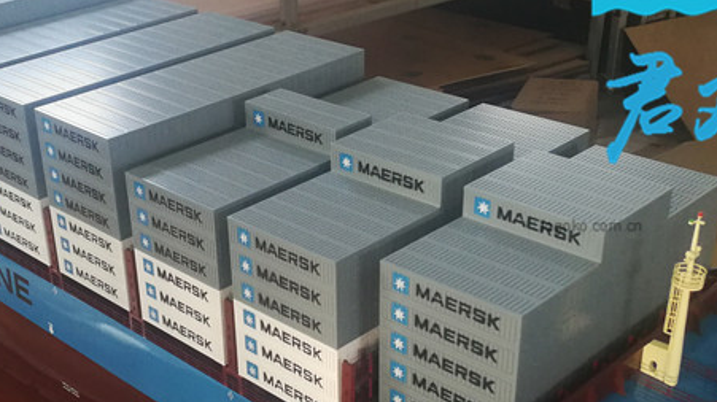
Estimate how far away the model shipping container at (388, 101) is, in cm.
72.7
